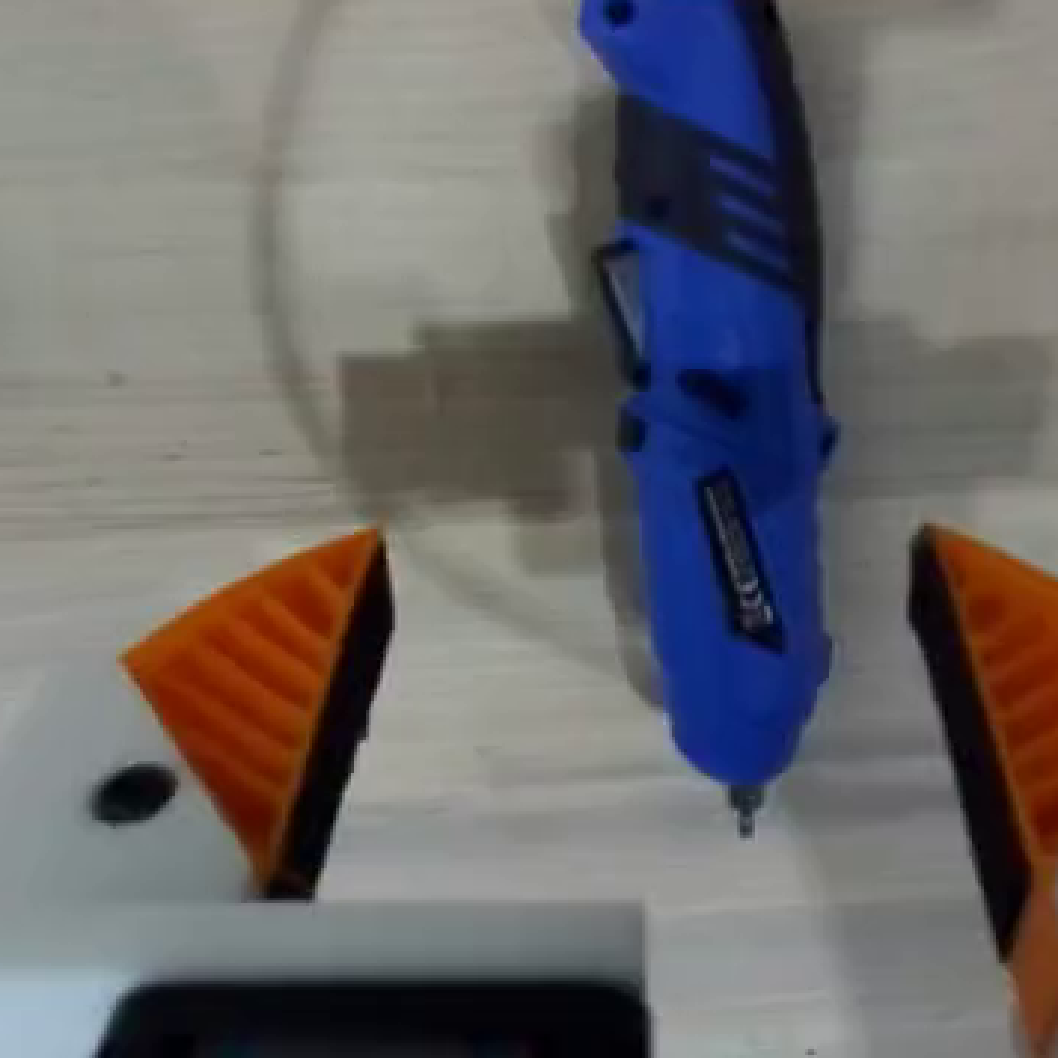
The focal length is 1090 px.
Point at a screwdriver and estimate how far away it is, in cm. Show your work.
Pixel: (705, 378)
Edge pixels: (621, 414), (820, 399)
Size in the image = sqrt((820 - 621)^2 + (414 - 399)^2) = 200 px
True size ≈ 4.8 cm
Distance = focal length * true size / size in the image = 1090 * 4.8 / 200 = 26.2 cm
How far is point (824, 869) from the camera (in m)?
0.356
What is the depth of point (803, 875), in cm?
35.6
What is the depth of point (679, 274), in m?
0.245
